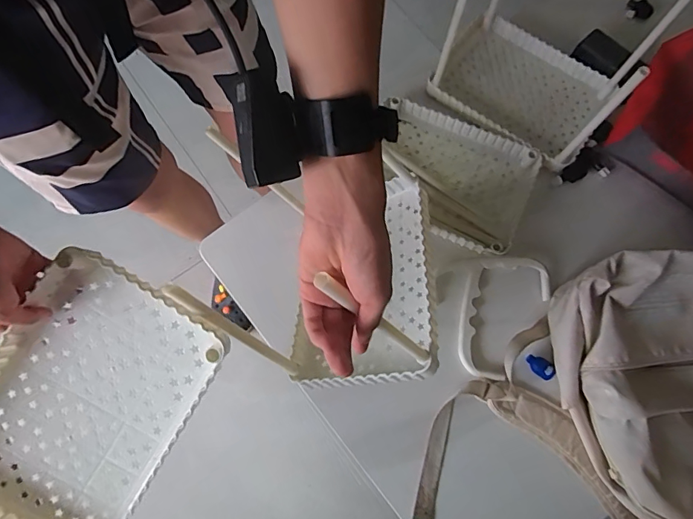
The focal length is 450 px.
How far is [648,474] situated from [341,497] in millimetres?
676

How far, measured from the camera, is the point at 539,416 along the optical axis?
67.2 centimetres

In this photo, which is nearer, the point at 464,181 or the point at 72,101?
the point at 72,101

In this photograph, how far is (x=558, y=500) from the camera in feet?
2.134

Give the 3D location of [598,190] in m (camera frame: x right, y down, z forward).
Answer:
(0.433, -0.119, 0.771)

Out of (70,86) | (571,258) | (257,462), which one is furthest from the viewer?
(257,462)

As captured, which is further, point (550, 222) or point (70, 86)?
point (550, 222)

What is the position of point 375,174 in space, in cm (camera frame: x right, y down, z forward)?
(2.0, -5.9, 31.0)

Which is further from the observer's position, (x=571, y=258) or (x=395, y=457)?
(x=571, y=258)

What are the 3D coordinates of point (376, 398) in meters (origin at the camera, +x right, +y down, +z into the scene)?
(0.046, 0.210, 0.679)

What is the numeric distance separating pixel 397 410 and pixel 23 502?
0.466 metres

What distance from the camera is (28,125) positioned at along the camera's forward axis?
1.497 ft

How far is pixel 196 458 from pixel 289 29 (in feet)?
3.272

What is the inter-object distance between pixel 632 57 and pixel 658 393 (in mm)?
540

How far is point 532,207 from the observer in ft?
2.475

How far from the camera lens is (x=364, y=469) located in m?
0.651

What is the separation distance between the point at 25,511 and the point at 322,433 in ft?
2.205

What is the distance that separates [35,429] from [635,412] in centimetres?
71.8

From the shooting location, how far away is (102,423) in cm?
47.8

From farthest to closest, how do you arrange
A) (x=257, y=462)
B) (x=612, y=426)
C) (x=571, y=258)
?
(x=257, y=462) > (x=571, y=258) > (x=612, y=426)

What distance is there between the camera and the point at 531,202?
754 millimetres

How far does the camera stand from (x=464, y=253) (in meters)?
0.734

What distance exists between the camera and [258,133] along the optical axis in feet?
0.909
